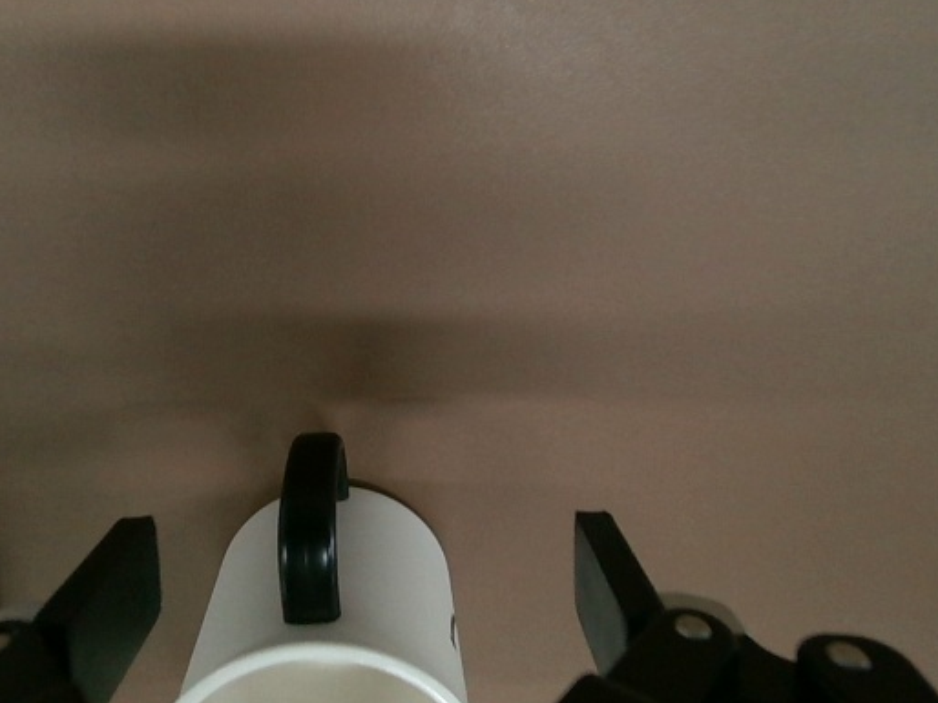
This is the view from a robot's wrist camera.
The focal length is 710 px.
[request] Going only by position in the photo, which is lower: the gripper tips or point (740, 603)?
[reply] In the photo, point (740, 603) appears lower than the gripper tips.
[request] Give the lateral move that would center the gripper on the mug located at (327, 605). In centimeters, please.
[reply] 1.3 cm to the left, approximately.
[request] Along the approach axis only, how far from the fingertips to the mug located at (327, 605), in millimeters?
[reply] Around 27 mm to go.
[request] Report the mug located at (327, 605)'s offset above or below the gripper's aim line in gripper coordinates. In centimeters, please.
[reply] Shift 3.7 cm down.
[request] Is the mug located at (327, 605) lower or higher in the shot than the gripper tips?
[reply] The mug located at (327, 605) is lower in the shot.
